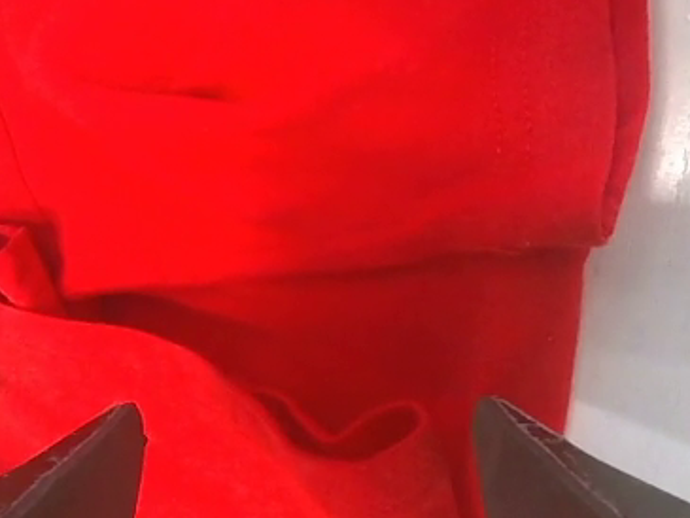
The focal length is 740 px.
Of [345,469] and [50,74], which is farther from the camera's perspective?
[50,74]

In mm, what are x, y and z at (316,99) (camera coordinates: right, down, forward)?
(-6, -34, 164)

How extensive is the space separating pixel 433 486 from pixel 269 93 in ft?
0.311

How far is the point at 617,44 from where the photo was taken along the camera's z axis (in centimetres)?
13.8

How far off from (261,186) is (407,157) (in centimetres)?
3.7

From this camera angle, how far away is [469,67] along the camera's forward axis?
5.88 inches

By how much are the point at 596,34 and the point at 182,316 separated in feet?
0.384

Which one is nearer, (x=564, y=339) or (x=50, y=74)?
(x=564, y=339)

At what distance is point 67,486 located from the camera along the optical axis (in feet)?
0.340

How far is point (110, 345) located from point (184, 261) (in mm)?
30

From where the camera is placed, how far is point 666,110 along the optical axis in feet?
0.459

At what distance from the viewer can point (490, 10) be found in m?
0.146

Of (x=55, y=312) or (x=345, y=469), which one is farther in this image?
(x=55, y=312)

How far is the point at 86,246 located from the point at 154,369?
0.041 m

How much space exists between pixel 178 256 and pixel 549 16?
0.334ft

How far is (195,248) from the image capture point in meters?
0.185

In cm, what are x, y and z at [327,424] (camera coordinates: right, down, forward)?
(-0.4, 3.9, 17.2)

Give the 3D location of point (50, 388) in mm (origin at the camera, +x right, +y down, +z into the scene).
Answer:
(-84, 37, 204)

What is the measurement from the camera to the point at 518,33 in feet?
0.475

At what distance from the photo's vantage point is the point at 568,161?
0.141 m

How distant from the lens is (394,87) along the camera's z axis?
156 millimetres
